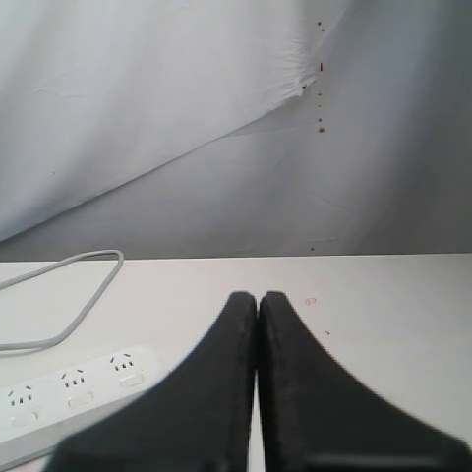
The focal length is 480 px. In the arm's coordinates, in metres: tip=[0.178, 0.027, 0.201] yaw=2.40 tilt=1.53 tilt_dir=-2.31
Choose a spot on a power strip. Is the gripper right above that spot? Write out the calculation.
Power strip: at (44, 399)
Where the gripper would land: below the image
Gap right in the image ≈ -0.172 m
Gap up in the image ≈ 0.210 m
Image right, in the arm's axes = (cos(yaw), sin(yaw)) = (cos(2.40), sin(2.40)) = (-0.737, 0.675)
Image up, in the arm's axes = (-sin(yaw), cos(yaw)) = (-0.675, -0.737)
Move = gap right × image right + gap up × image up = -0.172 × (-0.737, 0.675) + 0.210 × (-0.675, -0.737) = (-0.015, -0.271) m
Target = tip + move = (0.178, 0.027) + (-0.015, -0.271) = (0.163, -0.244) m
Distance to move = √((-0.015)² + (-0.271)²) = 0.271 m
Lined up (within 0.02 m)? 0.271 ≥ 0.02, so no
